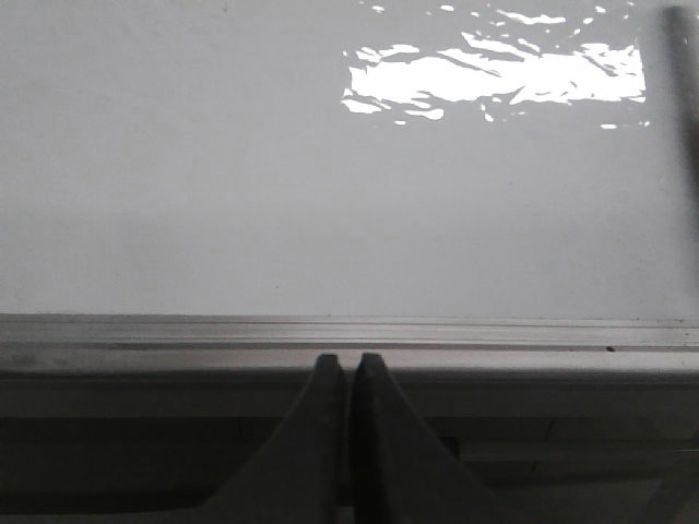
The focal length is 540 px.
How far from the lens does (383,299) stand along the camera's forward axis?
190 millimetres

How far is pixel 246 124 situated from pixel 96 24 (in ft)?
0.22

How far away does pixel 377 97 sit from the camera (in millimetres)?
201

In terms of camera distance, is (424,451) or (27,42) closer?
(424,451)

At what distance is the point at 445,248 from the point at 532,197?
38mm

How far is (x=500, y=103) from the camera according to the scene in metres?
0.20

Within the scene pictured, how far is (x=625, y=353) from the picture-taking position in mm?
186

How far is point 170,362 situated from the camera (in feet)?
0.59

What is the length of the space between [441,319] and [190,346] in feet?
0.28

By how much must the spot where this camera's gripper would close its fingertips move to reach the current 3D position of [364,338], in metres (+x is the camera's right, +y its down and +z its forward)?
(0.005, 0.001, 0.068)

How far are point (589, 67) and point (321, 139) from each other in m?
0.10

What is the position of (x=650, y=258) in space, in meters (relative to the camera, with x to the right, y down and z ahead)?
(0.108, 0.006, 0.195)

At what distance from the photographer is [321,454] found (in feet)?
0.25

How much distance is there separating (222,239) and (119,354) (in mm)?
50

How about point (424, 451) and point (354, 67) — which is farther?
point (354, 67)

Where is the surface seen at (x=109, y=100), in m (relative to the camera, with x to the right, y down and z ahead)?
(-0.087, -0.050, 0.196)

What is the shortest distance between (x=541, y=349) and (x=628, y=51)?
0.12 m

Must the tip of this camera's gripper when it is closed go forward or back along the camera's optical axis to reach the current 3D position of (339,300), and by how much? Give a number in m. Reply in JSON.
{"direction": "forward", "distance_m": 0.073}

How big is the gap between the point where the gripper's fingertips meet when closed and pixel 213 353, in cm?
7.9

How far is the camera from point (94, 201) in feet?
0.63

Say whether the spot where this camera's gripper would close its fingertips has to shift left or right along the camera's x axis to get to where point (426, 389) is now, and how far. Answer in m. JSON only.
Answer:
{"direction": "right", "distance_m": 0.026}

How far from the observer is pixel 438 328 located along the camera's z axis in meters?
0.19

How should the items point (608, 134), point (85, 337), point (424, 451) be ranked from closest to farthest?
point (424, 451) < point (85, 337) < point (608, 134)

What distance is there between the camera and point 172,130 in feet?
0.64

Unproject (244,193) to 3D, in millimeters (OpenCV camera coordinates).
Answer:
(-38, -17, 194)

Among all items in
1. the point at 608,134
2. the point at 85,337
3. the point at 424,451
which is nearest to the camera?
the point at 424,451
